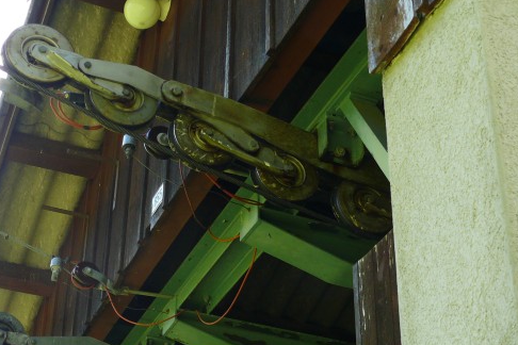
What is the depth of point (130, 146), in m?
3.783
